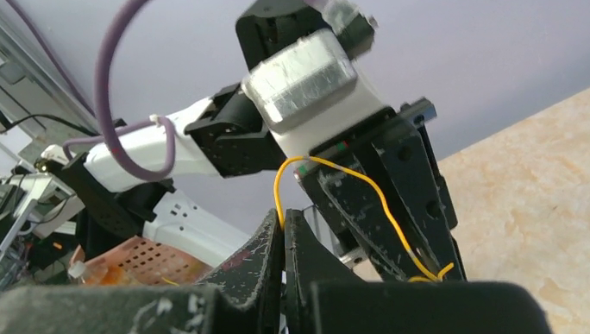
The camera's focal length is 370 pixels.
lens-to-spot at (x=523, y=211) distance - 553 millimeters
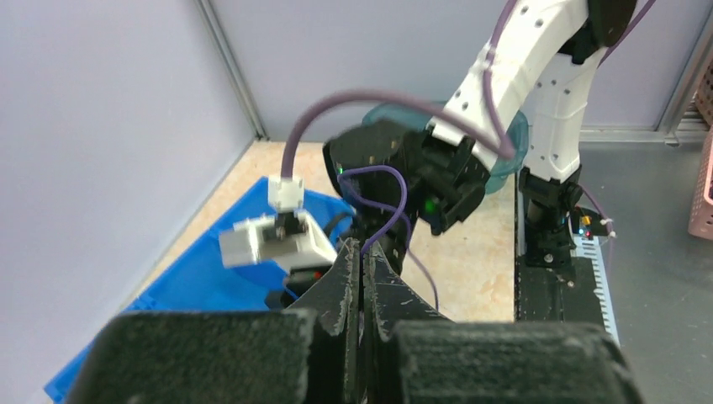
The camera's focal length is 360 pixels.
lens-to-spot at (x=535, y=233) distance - 635 millimeters
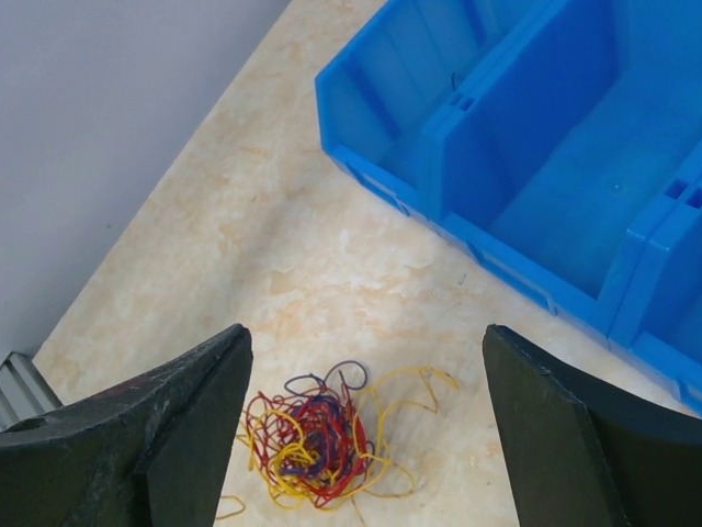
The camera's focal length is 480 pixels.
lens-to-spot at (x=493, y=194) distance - 369 millimeters
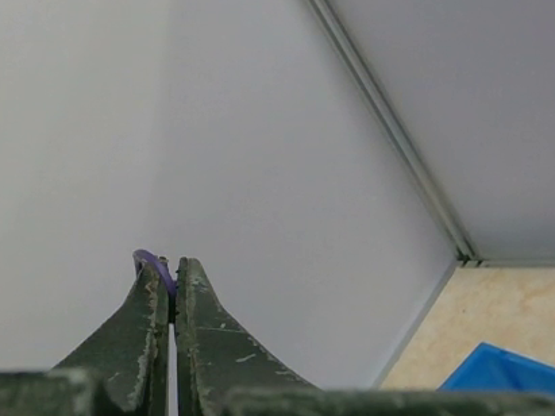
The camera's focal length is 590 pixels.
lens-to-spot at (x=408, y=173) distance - 1139 millimeters
